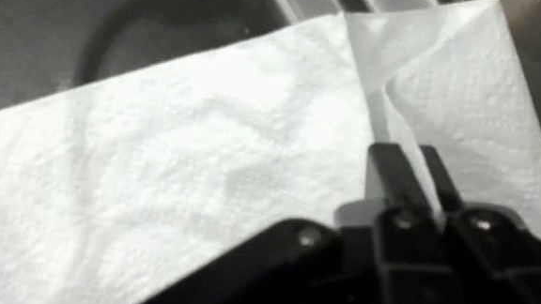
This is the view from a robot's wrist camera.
Of the white paper towel at 58,235 and the point at 233,293, which is a longer way from the camera? -> white paper towel at 58,235
is the point at 318,279 more distant from the lens than the point at 327,121 -> no
What's the camera's distance to the point at 29,108 (cm)? Just the number. -> 18.8
The point at 318,279 to the white paper towel at 58,235, how far (cm)? Just the number. -> 9.6
Which one is less deep in the scene, the point at 283,146 or the point at 424,275? -> point at 424,275
From this vantage point, how far off is the point at 428,187 (cm)? Just the number. -> 14.4
